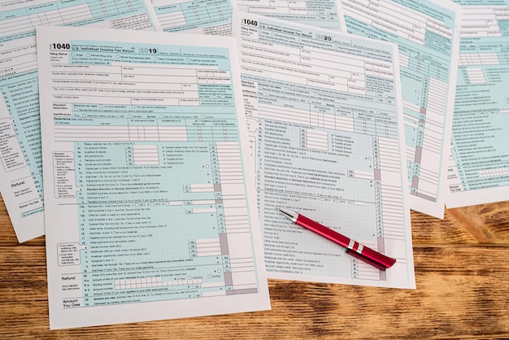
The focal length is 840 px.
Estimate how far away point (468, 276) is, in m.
0.884
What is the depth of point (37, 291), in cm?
77.4
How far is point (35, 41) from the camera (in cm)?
81.4
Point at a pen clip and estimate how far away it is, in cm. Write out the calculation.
Position in the image: (373, 260)
Opposite edges: (346, 252), (393, 263)
Apparent span = sqrt((393 - 346)^2 + (263 - 252)^2) = 48 px
True span ≈ 4.9 cm
Depth = focal length * true span / apparent span = 840 * 4.9 / 48 = 85.8 cm
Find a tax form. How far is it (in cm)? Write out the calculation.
Position in the image: (145, 178)
Opposite edges: (123, 32), (167, 317)
Apparent span = sqrt((167 - 123)^2 + (317 - 32)^2) = 288 px
True span ≈ 27.6 cm
Depth = focal length * true span / apparent span = 840 * 27.6 / 288 = 80.5 cm
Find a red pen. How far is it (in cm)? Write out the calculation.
Position in the image: (341, 241)
Opposite edges: (277, 208), (391, 266)
Apparent span = sqrt((391 - 277)^2 + (266 - 208)^2) = 128 px
True span ≈ 12.7 cm
Depth = focal length * true span / apparent span = 840 * 12.7 / 128 = 83.3 cm
